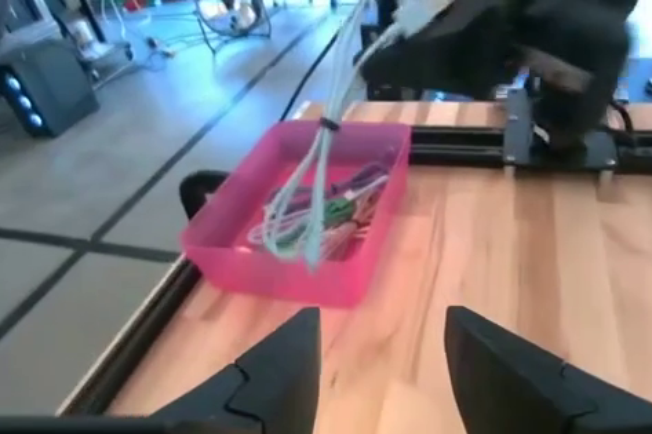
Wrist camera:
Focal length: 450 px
- State the distance between the gripper fingertips and the pink bin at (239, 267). Roughly is fine.
- Approx. 0.33m.
